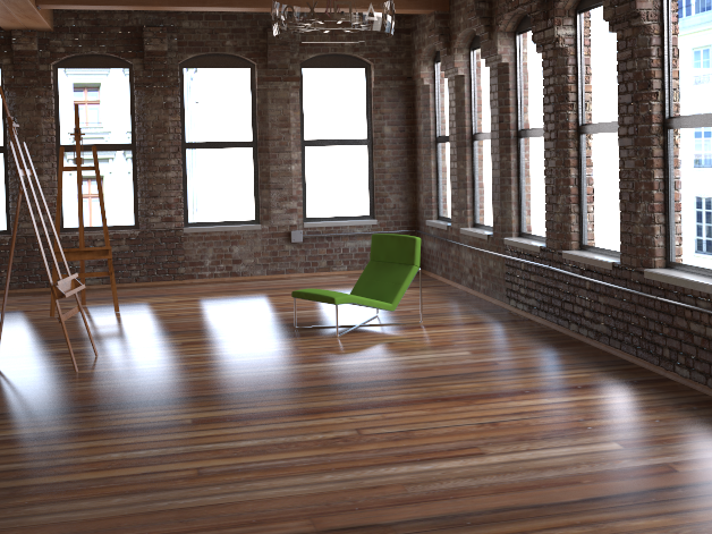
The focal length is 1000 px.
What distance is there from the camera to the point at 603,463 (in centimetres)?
492

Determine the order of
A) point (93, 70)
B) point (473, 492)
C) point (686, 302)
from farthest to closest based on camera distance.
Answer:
point (93, 70) → point (686, 302) → point (473, 492)

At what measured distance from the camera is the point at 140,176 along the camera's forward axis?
12496mm

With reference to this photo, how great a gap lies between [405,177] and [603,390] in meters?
7.06

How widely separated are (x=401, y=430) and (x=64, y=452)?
5.89 feet

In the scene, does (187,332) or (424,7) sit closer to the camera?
(187,332)

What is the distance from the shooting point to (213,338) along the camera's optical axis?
8.76 metres

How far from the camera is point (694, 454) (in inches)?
196

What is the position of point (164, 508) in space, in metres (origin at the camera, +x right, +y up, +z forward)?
(-0.83, -1.05, 4.60)

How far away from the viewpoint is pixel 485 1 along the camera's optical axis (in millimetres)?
9607

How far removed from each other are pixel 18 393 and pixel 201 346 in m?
1.76

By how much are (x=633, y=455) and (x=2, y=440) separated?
11.3 feet

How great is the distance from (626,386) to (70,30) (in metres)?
8.42

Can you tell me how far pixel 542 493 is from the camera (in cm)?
453

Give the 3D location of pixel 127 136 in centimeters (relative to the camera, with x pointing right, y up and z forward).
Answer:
(-281, 161, 1254)

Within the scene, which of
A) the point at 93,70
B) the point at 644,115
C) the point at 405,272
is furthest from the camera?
the point at 93,70

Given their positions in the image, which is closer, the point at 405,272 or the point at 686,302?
the point at 686,302

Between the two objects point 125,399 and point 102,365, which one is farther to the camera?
point 102,365

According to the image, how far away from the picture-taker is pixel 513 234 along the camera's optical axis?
32.0ft

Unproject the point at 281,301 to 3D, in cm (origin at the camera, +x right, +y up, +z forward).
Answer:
(-78, -35, 1084)

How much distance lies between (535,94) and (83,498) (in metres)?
5.94

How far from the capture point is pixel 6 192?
1232 cm

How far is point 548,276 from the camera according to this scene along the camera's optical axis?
8698 millimetres
